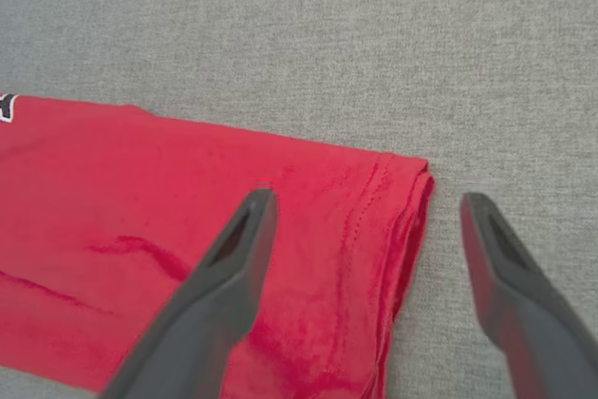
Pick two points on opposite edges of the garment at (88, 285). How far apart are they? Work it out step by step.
True size ≈ 13.3 cm
Edge pixels: (70, 384), (121, 107)
Size in pixels = √((121 - 70)² + (384 - 107)²) = 282 px
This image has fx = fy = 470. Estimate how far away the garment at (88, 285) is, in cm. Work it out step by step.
Distance = focal length × true size / size in pixels = 470 × 13.3 / 282 = 22.2 cm
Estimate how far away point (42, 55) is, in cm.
27.1
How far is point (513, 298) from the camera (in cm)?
7.8
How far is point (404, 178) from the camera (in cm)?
17.0
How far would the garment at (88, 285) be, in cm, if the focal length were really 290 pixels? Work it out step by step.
Distance = focal length × true size / size in pixels = 290 × 13.3 / 282 = 13.7 cm
